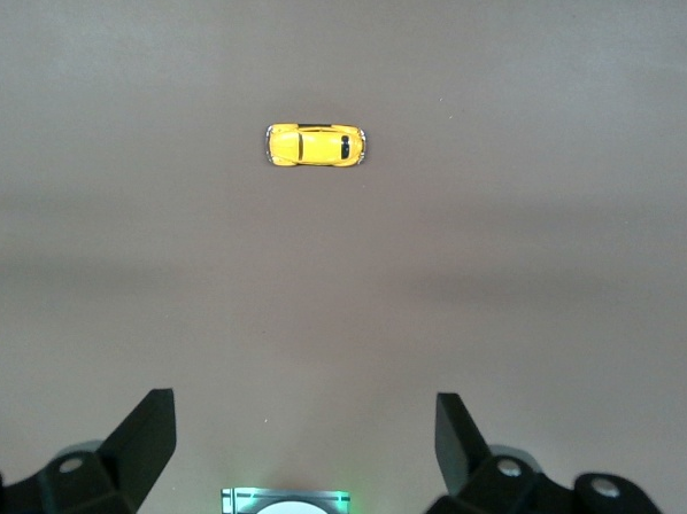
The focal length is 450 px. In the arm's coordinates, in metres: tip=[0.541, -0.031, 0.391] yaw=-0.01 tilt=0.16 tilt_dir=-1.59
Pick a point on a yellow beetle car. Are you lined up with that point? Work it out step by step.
Yellow beetle car: pixel (293, 143)
Going straight down, the gripper lands at: (326, 202)
Error right in the image ~ -0.034 m
Error up in the image ~ 0.073 m
Image right, in the arm's axes = (cos(yaw), sin(yaw)) = (cos(-0.01), sin(-0.01)) = (1.000, -0.010)
Image up, in the arm's axes = (-sin(yaw), cos(yaw)) = (0.010, 1.000)
Move = error right * image right + error up * image up = -0.034 * (1.000, -0.010) + 0.073 * (0.010, 1.000) = (-0.033, 0.073) m
Goal = tip + move = (0.541, -0.031) + (-0.033, 0.073) = (0.508, 0.042) m
Length of the move = sqrt((-0.033)**2 + 0.073**2) = 0.080 m
Lined up (within 0.02 m)? 0.080 >= 0.02, so no
